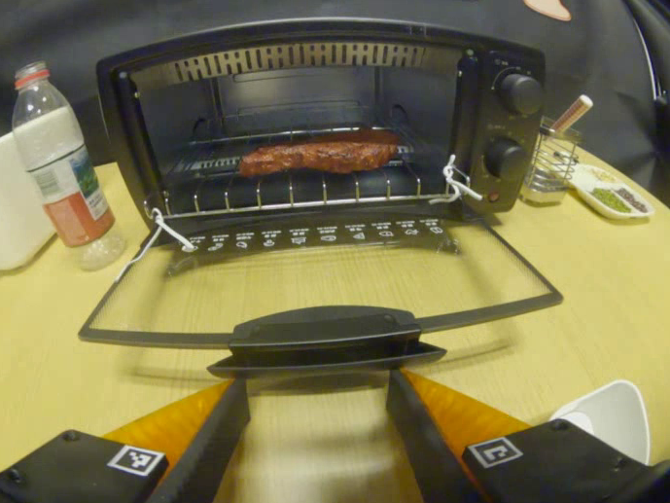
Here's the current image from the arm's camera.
Question: Looking at this photo, is the surface at (x=110, y=43) or the surface at (x=319, y=478) farther from where the picture was taken? Tell me briefly.
Answer: The surface at (x=110, y=43), I'd say.

Question: Check: the surface at (x=492, y=174) nearer than 100 millimetres to camera?
Answer: no

Question: Need depth of the surface at (x=206, y=315) from the camera. Tell me briefly.
Answer: It's about 206 millimetres away.

Question: How much farther than the surface at (x=181, y=369) is the surface at (x=440, y=66) from the camera? Tell me briefly.
Answer: It's 31 millimetres farther away.

Question: I'm checking: the surface at (x=371, y=323) further than 300 millimetres from the camera?
Answer: no

